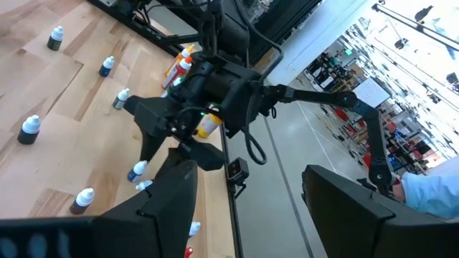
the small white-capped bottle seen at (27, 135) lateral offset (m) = left 0.273
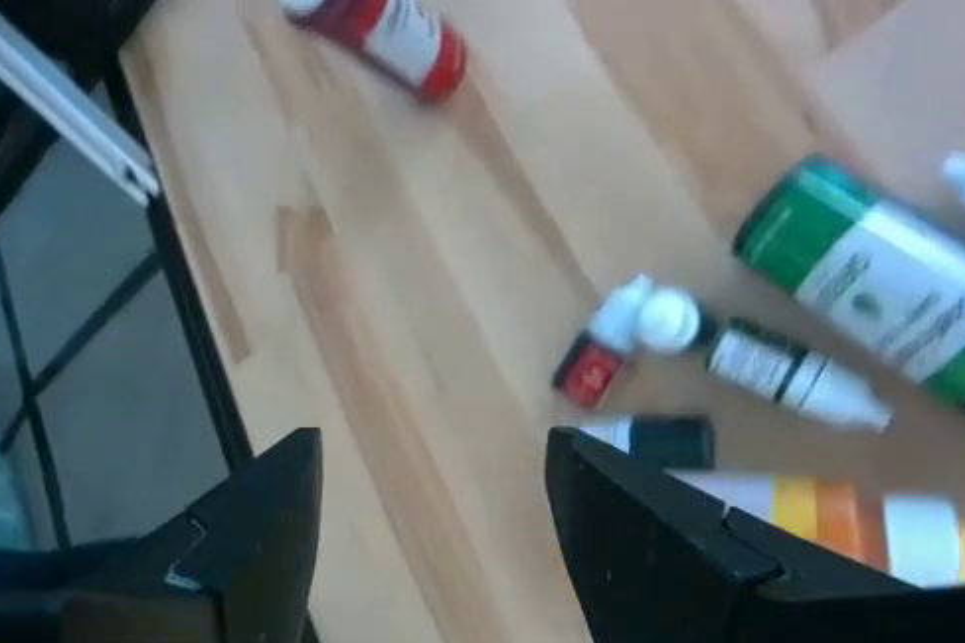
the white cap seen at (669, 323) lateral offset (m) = right 0.069
